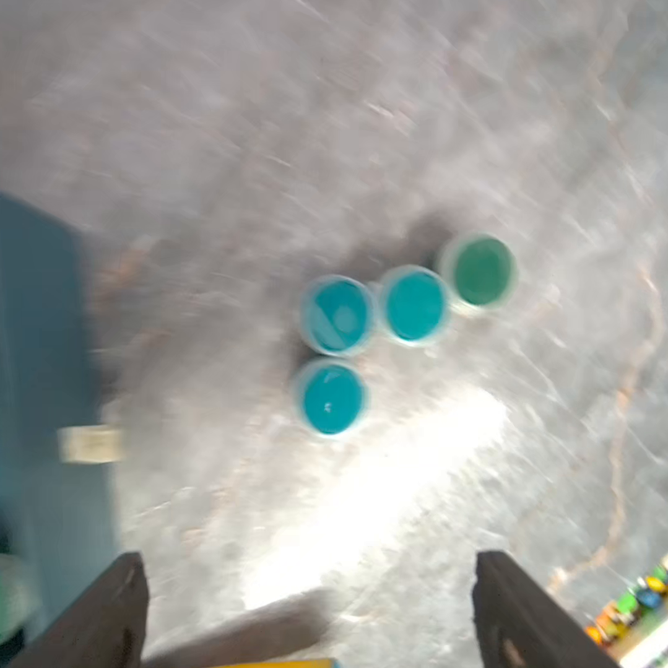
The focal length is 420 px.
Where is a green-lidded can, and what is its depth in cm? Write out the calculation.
Pixel: (475, 264)
Edge pixels: (463, 234), (494, 307)
Apparent size = sqrt((494 - 463)^2 + (307 - 234)^2) = 79 px
Real size ≈ 3.3 cm
Distance = focal length * real size / apparent size = 420 * 3.3 / 79 = 17.5 cm
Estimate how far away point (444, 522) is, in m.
0.222
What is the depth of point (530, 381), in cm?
22.1
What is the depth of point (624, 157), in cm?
21.8
